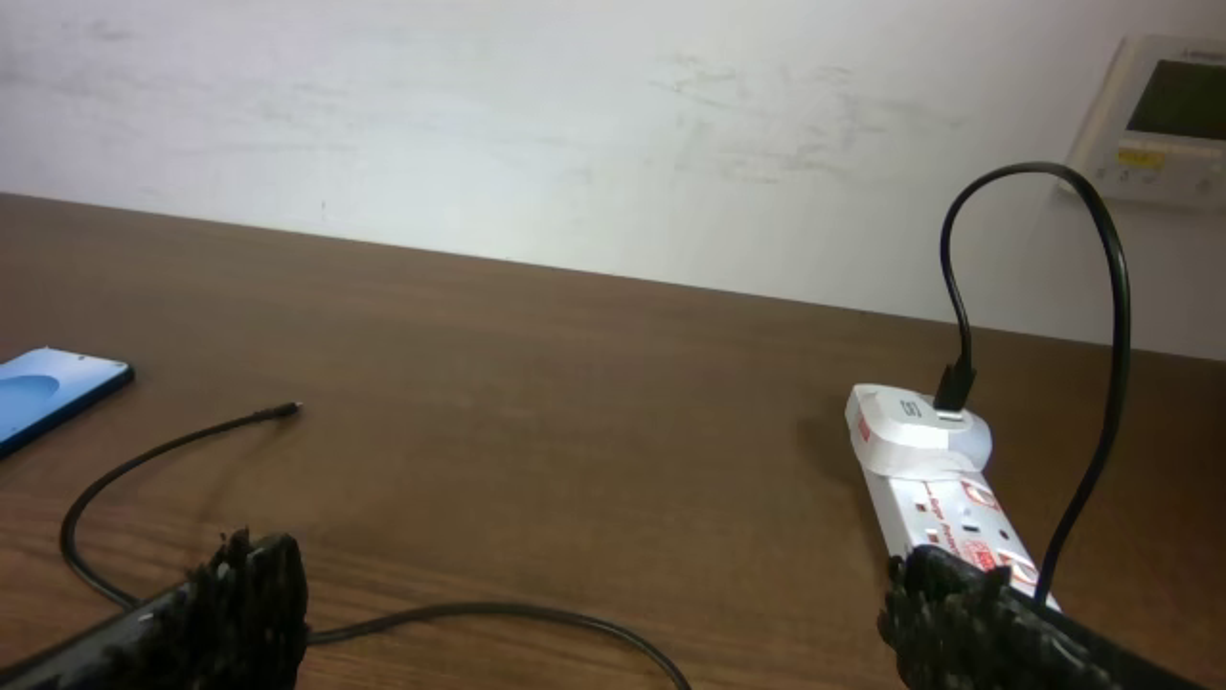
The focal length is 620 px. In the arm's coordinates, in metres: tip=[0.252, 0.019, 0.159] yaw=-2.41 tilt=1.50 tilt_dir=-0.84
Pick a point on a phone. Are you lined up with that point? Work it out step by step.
Phone: pixel (52, 382)
Where the gripper would land if it went straight down: below the image
Offset right in the image ≈ -0.334 m
Offset up in the image ≈ 0.252 m
Image right, in the arm's axes = (cos(yaw), sin(yaw)) = (cos(-2.41), sin(-2.41)) = (-0.744, -0.668)
Image up, in the arm's axes = (-sin(yaw), cos(yaw)) = (0.668, -0.744)
Move = offset right * image right + offset up * image up = -0.334 * (-0.744, -0.668) + 0.252 * (0.668, -0.744) = (0.417, 0.036) m
New position = tip + move = (0.252, 0.019) + (0.417, 0.036) = (0.669, 0.055) m
Length of the move = sqrt(0.417^2 + 0.036^2) = 0.419 m
Lined up (within 0.02 m)? 0.419 >= 0.02, so no
